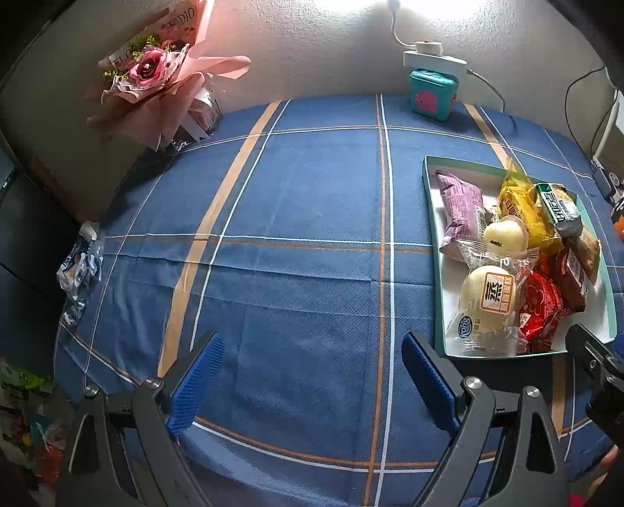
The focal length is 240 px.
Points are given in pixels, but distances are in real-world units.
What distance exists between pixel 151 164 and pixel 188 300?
16.91 inches

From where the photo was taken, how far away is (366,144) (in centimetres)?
31.6

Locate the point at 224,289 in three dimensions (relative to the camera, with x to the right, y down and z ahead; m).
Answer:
(-0.094, 0.023, 0.249)

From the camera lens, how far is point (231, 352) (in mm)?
215

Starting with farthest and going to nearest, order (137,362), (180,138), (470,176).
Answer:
(180,138) → (470,176) → (137,362)

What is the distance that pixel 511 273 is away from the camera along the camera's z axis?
0.464ft

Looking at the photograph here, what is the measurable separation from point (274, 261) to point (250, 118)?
371 mm

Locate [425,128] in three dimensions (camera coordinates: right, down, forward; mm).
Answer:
(191, -232, 318)

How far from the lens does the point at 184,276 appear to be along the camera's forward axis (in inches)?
10.57

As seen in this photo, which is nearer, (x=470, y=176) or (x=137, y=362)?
(x=137, y=362)

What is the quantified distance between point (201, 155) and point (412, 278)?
0.425m

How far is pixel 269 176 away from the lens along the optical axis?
32.0 cm

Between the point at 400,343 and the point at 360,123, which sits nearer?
the point at 400,343

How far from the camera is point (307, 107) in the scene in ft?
1.337

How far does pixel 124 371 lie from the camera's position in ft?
0.724

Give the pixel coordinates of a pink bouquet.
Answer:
[156,86]

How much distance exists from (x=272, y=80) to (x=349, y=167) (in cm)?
32.3

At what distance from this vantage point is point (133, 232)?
1.115ft
